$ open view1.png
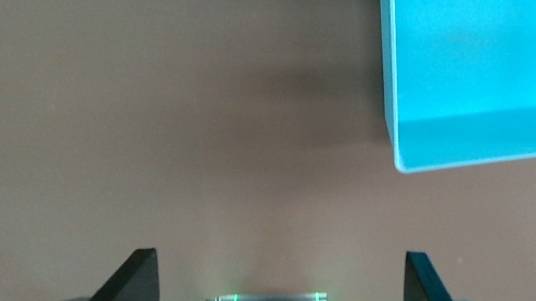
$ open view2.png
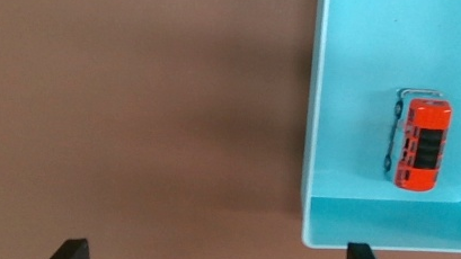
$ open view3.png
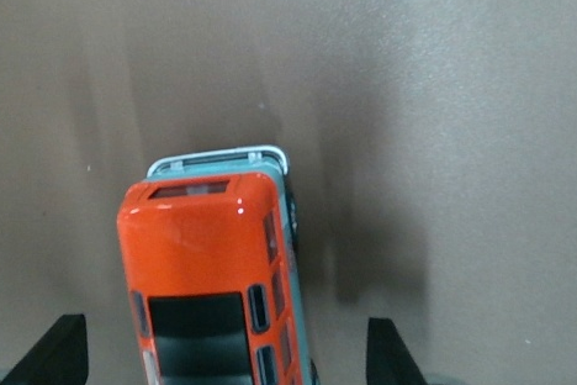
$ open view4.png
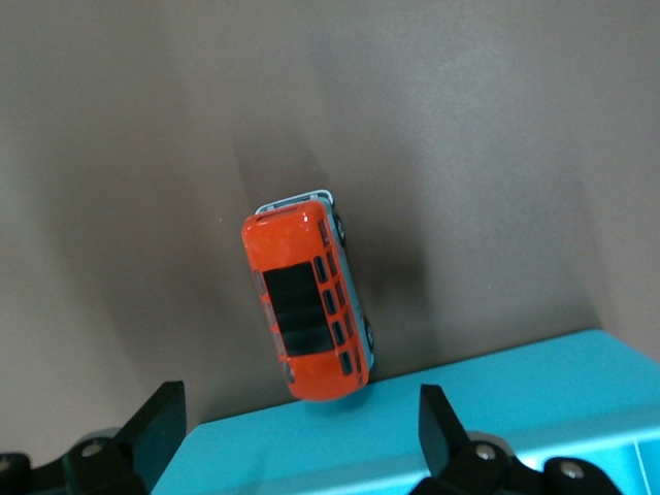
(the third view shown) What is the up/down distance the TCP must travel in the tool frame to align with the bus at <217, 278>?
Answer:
Up 3.2 cm.
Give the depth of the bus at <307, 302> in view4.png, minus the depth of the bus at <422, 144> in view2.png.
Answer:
-29.6 cm.
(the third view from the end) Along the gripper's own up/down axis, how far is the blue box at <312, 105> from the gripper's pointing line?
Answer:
Up 1.3 cm.
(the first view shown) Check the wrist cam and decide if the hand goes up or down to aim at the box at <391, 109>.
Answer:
Up.
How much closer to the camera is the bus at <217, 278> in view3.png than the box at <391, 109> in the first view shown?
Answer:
33.1 cm.
